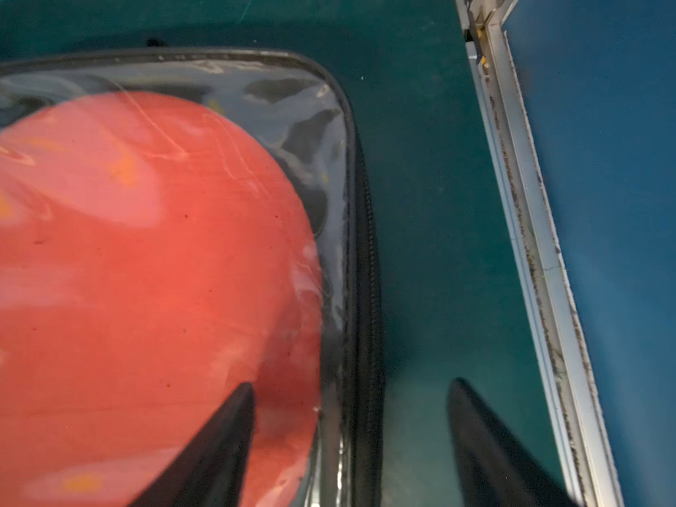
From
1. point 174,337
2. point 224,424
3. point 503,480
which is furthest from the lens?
point 174,337

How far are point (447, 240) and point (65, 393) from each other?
0.16m

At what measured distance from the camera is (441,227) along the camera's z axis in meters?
0.13

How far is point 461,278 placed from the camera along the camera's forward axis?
4.93 inches

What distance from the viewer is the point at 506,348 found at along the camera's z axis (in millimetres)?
121

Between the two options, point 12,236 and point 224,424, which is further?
point 12,236

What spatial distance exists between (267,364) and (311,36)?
141 mm

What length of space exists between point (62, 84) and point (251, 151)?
9.5 centimetres

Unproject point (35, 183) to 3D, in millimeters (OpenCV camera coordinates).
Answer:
(-129, -28, 122)

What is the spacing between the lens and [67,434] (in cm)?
10.1

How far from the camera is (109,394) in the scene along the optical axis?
0.10 metres

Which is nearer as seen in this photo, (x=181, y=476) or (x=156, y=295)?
(x=181, y=476)

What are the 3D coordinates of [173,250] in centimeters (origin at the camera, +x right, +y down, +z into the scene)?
(-6.3, -0.1, 11.0)

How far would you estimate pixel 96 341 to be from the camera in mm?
105

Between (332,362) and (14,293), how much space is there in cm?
11.9

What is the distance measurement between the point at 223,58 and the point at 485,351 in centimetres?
16.1

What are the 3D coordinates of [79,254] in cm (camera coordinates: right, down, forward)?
(-9.8, 0.0, 10.9)

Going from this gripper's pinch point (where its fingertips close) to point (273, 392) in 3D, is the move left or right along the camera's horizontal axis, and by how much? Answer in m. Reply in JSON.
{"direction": "left", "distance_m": 0.026}

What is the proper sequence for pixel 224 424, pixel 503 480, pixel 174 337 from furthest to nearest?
1. pixel 174 337
2. pixel 224 424
3. pixel 503 480

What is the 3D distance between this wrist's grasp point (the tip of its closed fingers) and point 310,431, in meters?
0.02

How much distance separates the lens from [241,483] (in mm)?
97

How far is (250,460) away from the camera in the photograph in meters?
0.10

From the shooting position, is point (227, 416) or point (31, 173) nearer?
point (227, 416)

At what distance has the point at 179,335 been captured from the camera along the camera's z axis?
107 millimetres

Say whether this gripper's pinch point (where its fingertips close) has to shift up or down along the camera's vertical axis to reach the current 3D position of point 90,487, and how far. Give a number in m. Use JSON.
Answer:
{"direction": "down", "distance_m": 0.025}

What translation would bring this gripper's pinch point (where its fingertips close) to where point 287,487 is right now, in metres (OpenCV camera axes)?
(-0.020, 0.029, 0.006)

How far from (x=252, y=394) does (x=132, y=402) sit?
0.04 metres
